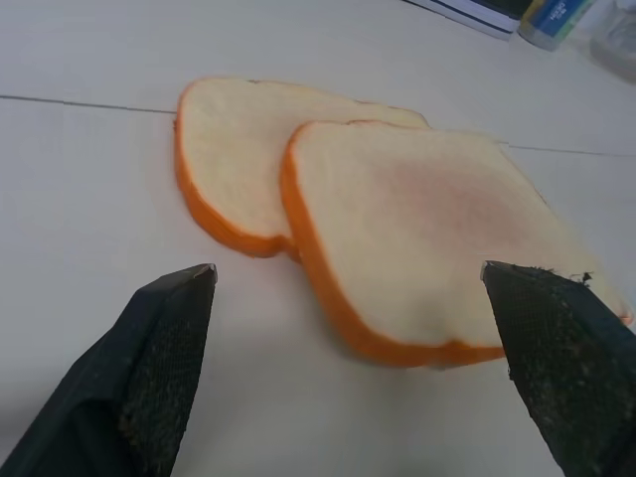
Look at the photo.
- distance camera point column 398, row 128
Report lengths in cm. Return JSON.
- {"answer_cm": 18.1}
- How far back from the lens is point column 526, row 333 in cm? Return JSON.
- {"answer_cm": 8.1}
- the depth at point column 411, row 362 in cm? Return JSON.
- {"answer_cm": 11.3}
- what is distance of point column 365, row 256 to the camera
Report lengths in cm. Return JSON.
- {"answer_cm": 12.1}
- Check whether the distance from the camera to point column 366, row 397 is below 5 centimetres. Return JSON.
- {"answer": false}
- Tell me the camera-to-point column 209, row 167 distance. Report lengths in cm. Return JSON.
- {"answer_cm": 13.3}
